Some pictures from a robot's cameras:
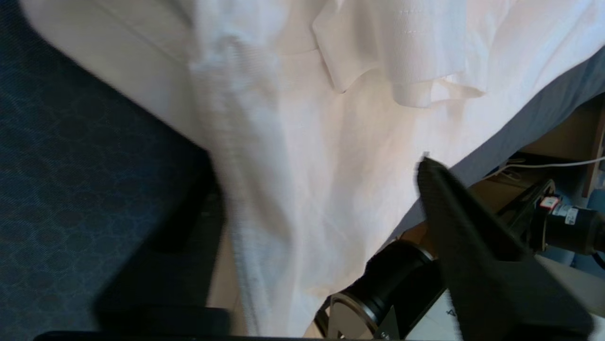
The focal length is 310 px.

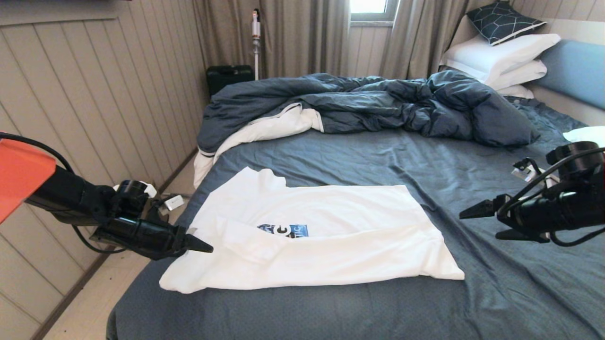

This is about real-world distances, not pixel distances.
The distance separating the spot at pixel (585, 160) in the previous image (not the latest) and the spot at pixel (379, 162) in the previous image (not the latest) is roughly 136.4 centimeters.
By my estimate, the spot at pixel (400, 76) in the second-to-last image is 12.7 centimeters from the camera.
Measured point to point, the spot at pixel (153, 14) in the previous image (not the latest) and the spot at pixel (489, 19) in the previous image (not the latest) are 19.9 centimeters apart.
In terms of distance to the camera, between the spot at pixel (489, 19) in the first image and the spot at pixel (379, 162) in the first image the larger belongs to the spot at pixel (489, 19) in the first image.
